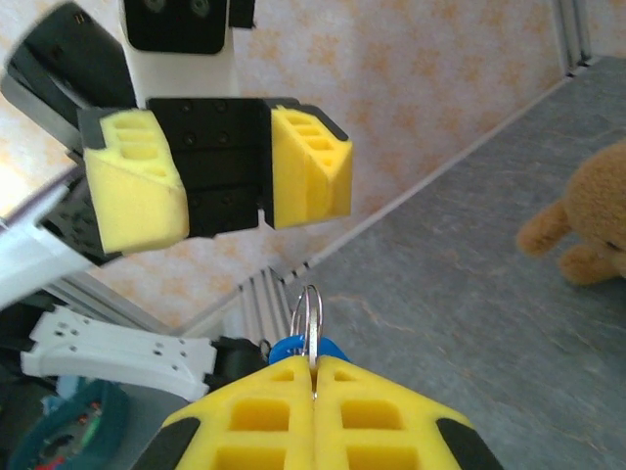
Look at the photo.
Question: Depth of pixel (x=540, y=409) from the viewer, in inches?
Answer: 15.0 in

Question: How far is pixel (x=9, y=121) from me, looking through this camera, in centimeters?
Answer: 55.7 cm

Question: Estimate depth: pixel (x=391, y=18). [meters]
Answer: 0.616 m

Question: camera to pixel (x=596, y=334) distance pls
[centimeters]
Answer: 39.7 cm

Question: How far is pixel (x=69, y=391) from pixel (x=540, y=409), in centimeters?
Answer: 95.6 cm

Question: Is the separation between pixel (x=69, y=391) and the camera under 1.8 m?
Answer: yes

